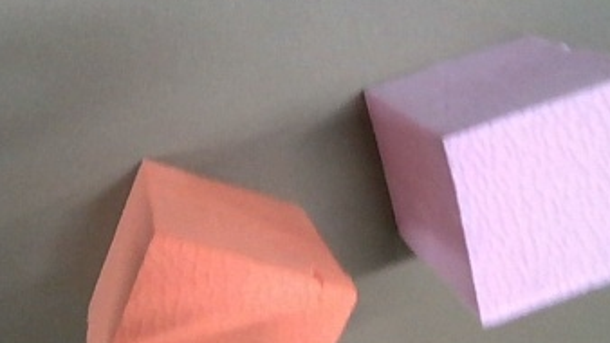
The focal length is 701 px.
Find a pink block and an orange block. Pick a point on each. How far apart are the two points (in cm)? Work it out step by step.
Pink block: pixel (528, 174), depth ≈ 18.3 cm
Orange block: pixel (215, 318), depth ≈ 18.2 cm
Gap across the image ≈ 9.0 cm
Depth gap = 18.3 - 18.2 = 0.1 cm
Total distance = √(gap across the image² + depth gap²) = √(9.0² + 0.1²) = 9.0 cm
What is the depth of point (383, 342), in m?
0.267
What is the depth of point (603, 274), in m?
0.195
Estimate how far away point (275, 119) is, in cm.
23.3
